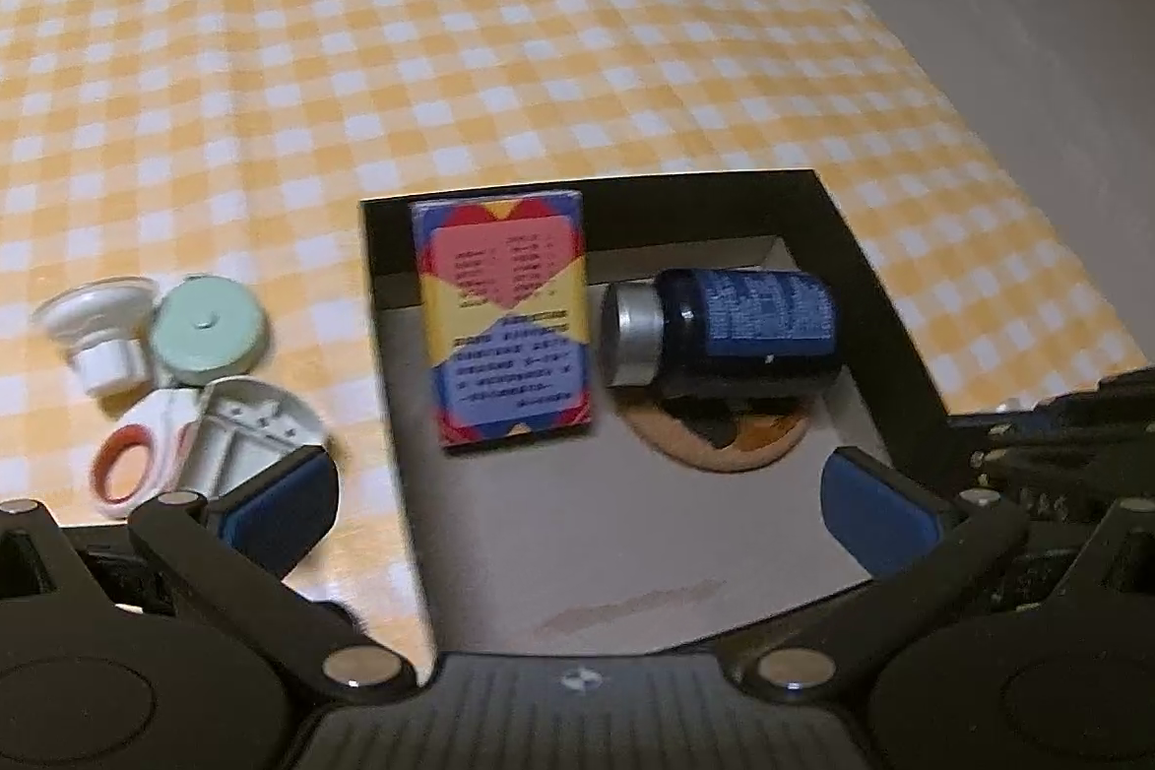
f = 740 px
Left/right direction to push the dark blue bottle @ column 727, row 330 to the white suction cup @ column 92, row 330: left.
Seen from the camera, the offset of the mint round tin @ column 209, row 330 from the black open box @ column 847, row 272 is 26.4 centimeters to the left, 2.4 centimeters down and 2.5 centimeters back.
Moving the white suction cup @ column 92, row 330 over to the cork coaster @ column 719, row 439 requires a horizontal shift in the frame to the right.
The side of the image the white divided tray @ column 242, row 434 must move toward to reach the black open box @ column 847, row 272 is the right.
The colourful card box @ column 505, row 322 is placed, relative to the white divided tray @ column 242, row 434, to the right in this shot.
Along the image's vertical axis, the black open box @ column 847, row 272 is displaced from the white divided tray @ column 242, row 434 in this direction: up.
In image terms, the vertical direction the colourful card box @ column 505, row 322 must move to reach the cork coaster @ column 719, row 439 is down.
